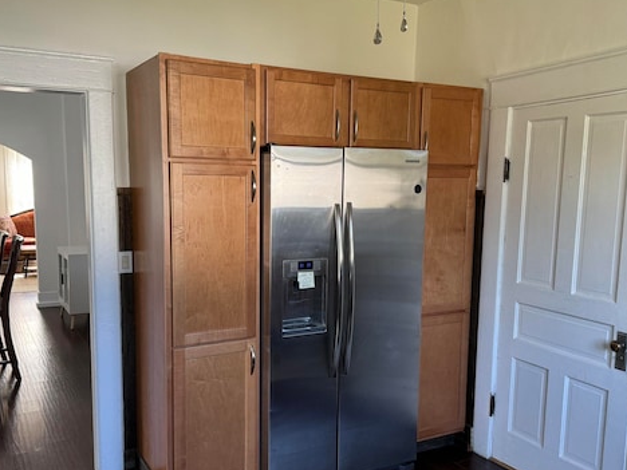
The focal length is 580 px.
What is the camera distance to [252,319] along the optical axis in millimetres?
2736

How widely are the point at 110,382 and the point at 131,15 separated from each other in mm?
1880

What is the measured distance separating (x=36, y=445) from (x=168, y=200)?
6.45 feet

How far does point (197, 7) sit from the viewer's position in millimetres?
3080

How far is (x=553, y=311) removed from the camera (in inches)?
116

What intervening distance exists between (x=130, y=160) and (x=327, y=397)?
5.13 ft

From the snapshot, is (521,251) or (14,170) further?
(14,170)

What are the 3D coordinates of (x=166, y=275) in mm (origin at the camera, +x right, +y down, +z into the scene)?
(-647, 178, 2521)

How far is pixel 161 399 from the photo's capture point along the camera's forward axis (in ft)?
8.65

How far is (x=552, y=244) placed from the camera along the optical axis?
9.66 ft

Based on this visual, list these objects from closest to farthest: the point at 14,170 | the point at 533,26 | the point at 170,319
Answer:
the point at 170,319, the point at 533,26, the point at 14,170

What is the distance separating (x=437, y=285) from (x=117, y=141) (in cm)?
189

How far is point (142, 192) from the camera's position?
2774mm

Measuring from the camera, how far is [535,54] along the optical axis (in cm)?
302

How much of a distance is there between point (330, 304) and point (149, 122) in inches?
47.4

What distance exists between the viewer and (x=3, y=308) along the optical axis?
449 centimetres

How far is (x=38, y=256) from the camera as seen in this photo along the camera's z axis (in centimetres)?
704

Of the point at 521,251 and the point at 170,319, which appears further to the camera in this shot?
the point at 521,251

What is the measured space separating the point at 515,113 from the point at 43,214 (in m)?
5.80

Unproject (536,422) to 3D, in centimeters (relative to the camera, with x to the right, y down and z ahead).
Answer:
(118, 99, 303)

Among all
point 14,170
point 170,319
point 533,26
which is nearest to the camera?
point 170,319

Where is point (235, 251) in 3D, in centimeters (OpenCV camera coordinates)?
(-36, 8, 266)
